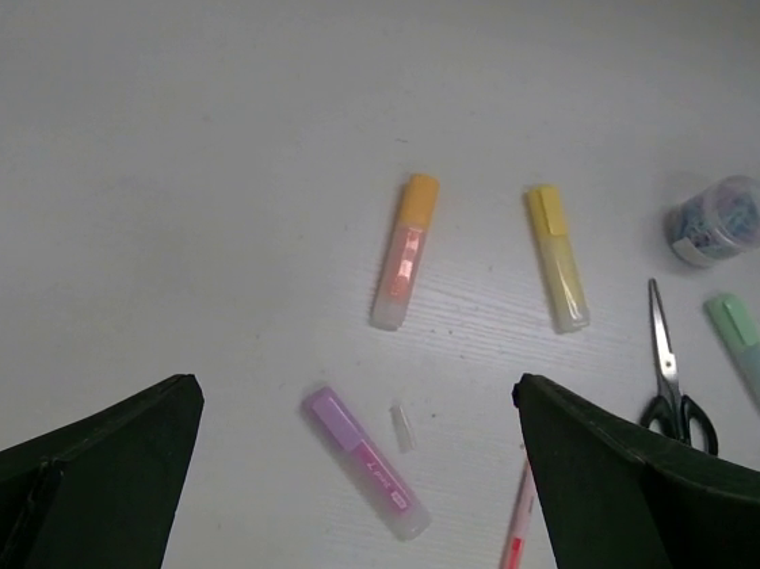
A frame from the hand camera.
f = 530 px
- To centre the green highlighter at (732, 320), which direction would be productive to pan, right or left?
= right
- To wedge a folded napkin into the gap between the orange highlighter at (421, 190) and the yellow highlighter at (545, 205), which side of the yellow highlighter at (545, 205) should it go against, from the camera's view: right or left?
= left
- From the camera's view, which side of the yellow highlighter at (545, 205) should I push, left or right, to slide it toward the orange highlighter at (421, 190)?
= right
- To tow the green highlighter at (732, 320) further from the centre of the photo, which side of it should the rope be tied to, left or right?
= right
